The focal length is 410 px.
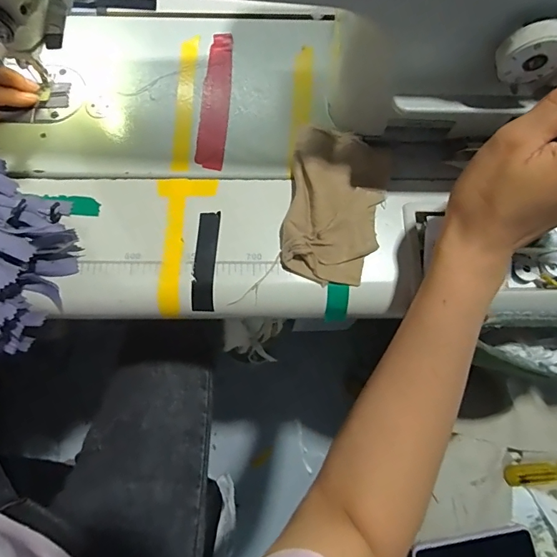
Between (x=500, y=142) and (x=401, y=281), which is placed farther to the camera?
(x=401, y=281)

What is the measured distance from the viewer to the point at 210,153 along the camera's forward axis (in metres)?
0.361

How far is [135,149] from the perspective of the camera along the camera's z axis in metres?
0.361

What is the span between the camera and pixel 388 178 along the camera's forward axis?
35.7cm

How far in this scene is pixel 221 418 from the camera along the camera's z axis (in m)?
1.043

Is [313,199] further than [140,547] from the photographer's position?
No

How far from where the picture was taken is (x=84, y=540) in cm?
44.1

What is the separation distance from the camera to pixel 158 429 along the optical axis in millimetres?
467

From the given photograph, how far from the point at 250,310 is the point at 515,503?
0.511 meters

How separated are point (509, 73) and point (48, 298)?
1.203 ft

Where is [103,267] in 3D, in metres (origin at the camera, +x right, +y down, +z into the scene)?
(-0.142, -0.010, 0.334)

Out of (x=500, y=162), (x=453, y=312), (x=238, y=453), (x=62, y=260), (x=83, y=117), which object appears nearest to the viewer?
(x=500, y=162)

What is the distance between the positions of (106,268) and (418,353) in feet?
0.811

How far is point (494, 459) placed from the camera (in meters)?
0.573

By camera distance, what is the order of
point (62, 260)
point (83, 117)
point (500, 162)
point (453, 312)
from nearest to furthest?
point (500, 162) < point (453, 312) < point (62, 260) < point (83, 117)

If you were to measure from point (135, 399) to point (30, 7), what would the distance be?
38.3 cm

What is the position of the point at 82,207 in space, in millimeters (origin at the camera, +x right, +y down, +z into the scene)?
(-166, -61, 345)

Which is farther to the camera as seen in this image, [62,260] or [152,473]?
[152,473]

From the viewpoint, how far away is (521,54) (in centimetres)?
23.0

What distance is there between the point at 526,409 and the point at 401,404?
1.432 feet

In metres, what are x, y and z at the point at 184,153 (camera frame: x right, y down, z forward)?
(-0.084, -0.112, 0.360)

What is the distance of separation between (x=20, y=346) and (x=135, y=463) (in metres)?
0.192

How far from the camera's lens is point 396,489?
28.7cm
